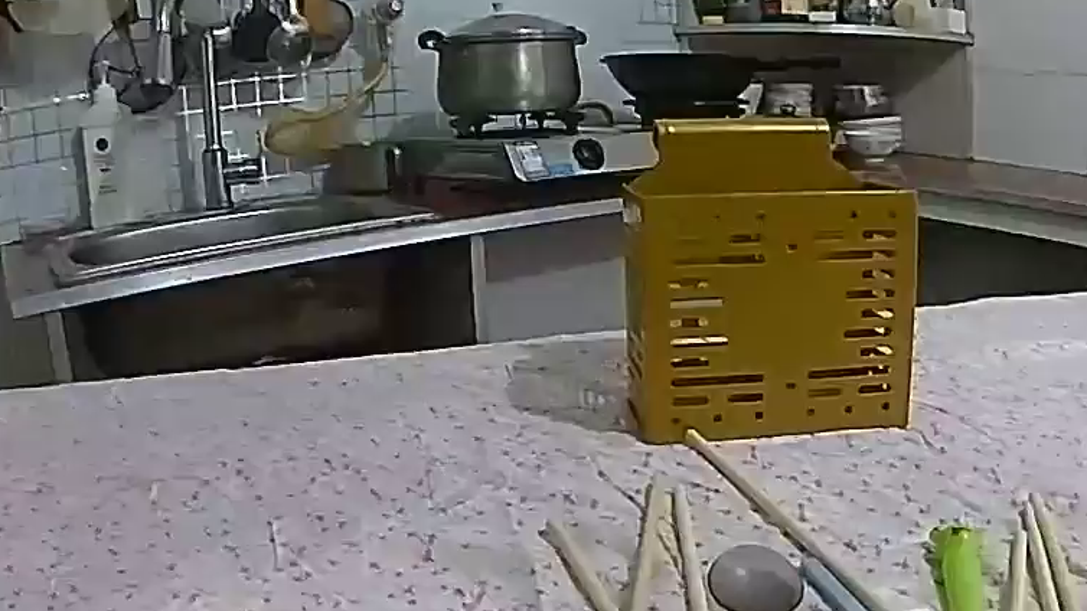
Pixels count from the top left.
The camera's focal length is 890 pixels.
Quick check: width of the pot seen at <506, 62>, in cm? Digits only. 23.2
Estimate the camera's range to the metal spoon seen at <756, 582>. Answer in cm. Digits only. 31.1
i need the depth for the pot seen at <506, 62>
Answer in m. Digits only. 1.392
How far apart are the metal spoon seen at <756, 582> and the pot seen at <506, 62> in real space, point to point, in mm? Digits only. 1235
